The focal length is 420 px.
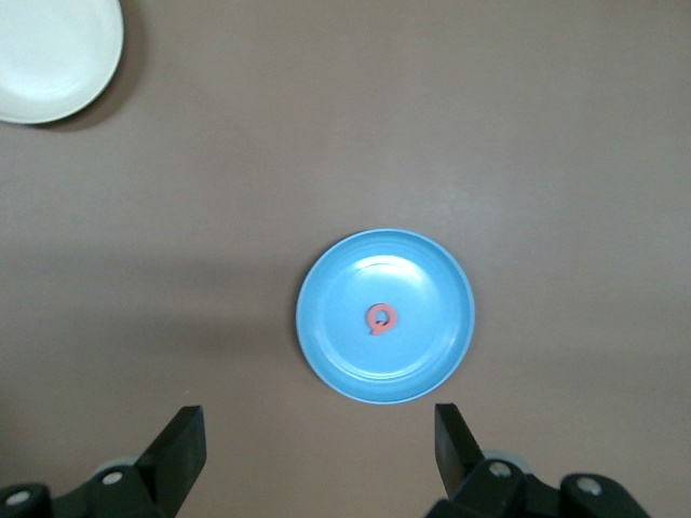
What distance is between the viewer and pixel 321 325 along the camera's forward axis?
473 millimetres

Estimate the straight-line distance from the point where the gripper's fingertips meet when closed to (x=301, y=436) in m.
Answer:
0.363

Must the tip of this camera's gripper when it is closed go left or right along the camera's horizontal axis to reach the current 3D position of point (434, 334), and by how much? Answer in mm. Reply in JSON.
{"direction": "right", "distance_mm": 111}

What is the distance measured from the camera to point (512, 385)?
19.74 inches

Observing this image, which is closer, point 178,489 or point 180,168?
point 178,489

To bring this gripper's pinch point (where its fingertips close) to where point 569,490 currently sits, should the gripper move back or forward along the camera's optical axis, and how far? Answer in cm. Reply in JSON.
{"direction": "back", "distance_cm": 6.7}

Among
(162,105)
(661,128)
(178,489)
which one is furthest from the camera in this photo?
(661,128)

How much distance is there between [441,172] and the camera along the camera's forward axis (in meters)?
0.483

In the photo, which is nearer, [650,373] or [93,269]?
[93,269]

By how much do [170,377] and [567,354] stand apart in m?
0.472

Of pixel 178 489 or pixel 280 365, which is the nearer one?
pixel 178 489

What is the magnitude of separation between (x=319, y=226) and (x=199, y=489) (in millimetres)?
342

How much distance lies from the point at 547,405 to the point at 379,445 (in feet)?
0.692

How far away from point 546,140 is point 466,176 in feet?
0.343

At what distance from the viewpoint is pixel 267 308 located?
1.577 feet

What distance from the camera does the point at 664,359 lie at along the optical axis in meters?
0.509

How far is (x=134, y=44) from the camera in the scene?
45.7cm

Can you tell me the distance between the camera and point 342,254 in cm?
46.6

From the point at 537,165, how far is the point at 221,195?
0.367 m

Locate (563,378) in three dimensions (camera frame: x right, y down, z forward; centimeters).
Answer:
(26.2, 14.3, 50.4)

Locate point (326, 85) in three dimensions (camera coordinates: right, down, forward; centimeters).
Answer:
(-2.4, -19.8, 47.0)

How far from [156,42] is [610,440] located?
71.3 cm

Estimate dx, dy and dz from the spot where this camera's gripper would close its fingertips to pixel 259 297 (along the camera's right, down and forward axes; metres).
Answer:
(-0.090, -0.018, 0.316)

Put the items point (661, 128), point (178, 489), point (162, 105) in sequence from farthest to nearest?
point (661, 128) > point (162, 105) > point (178, 489)

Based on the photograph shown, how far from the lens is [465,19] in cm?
47.4

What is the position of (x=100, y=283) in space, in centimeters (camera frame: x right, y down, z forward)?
(-28.0, 2.6, 47.0)

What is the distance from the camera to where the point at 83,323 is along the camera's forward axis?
0.471 meters
